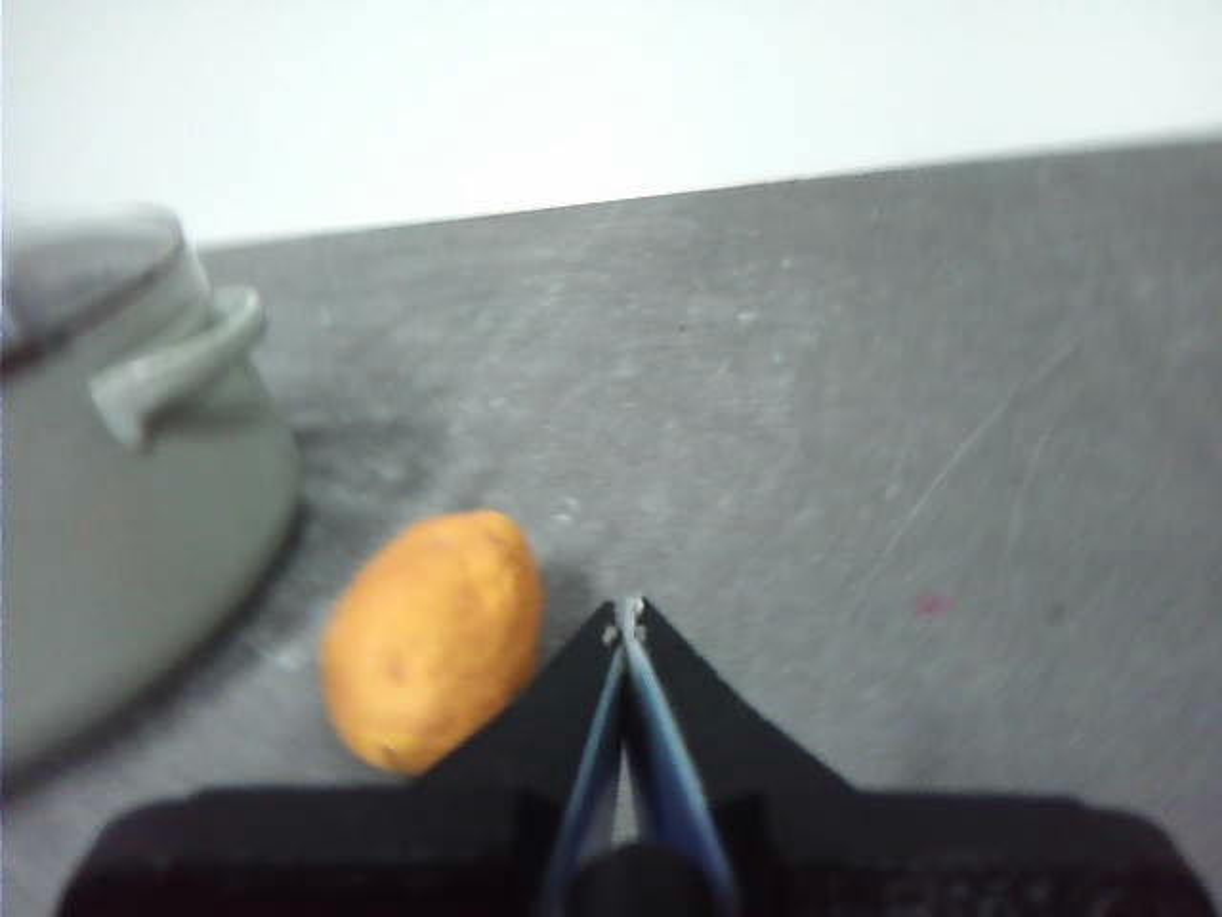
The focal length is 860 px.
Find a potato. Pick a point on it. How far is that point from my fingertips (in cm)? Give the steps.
Where the fingertips would meet: at (625, 622), depth ≈ 13.4 cm
Potato: at (430, 637), depth ≈ 25.6 cm
Forward = object depth − fingertip depth = 25.6 − 13.4 = 12.2 cm
Right of the fingertips ≈ -5.8 cm
Down from the fingertips ≈ 2.8 cm
Distance = √(forward² + right² + down²) = √(12.2² + (-5.8)² + 2.8²) = 13.8 cm
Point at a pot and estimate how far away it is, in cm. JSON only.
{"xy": [125, 478], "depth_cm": 29.1}
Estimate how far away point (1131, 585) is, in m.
0.284
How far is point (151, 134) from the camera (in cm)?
86.3
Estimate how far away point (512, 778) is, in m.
0.080
